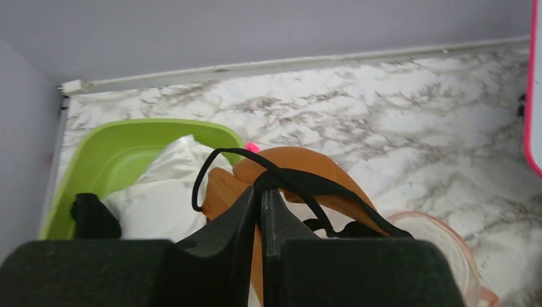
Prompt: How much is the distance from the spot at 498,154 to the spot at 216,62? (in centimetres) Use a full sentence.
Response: Taking depth into account, the spot at 498,154 and the spot at 216,62 are 60.8 cm apart.

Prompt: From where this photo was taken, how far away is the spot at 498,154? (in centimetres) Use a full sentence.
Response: The camera depth at the spot at 498,154 is 53.5 cm.

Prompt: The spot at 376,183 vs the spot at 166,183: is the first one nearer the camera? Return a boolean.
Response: False

